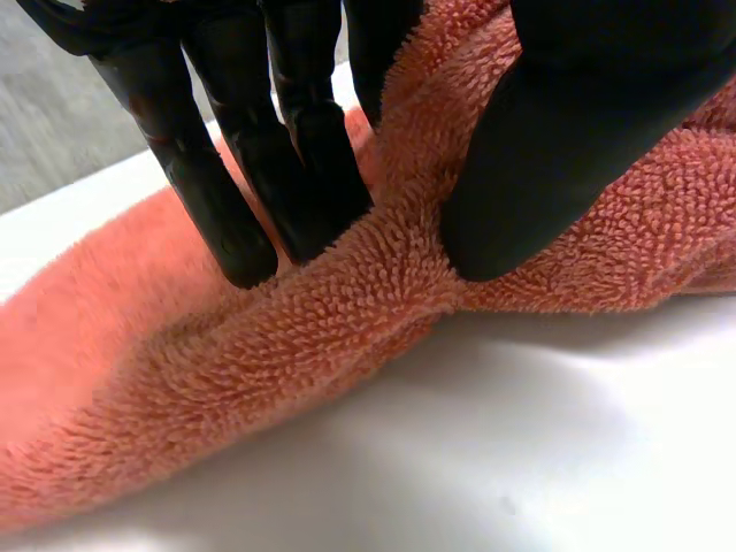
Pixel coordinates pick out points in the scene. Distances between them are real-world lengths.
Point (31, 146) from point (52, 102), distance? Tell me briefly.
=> Between point (31, 146) and point (52, 102), the distance is 5.5 centimetres.
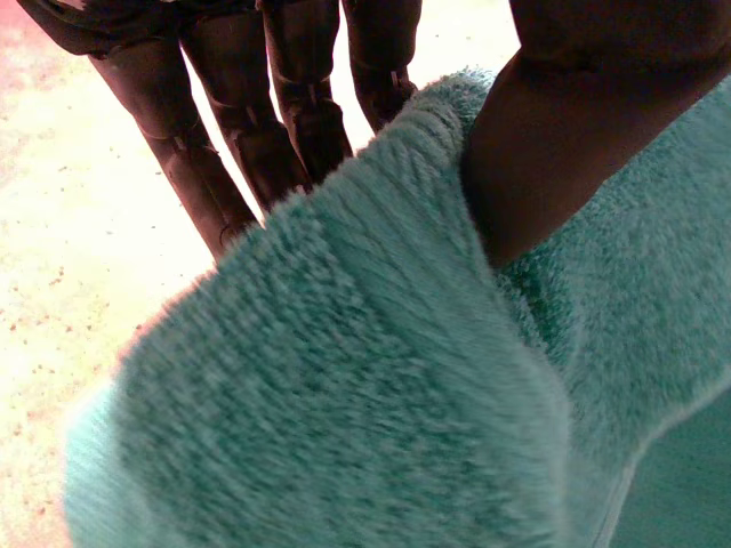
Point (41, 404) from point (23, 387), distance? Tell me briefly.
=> Between point (41, 404) and point (23, 387), the distance is 3.4 centimetres.
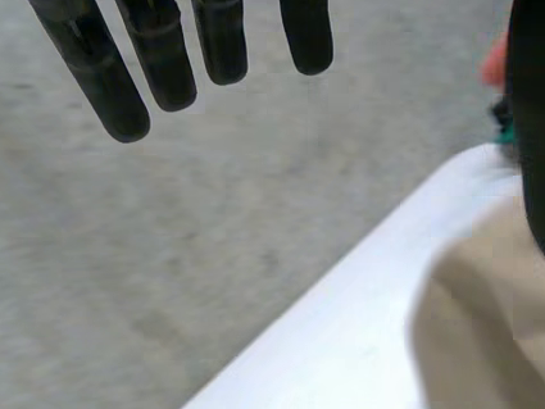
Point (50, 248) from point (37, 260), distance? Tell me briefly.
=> Between point (50, 248) and point (37, 260), the distance is 2.0 centimetres.
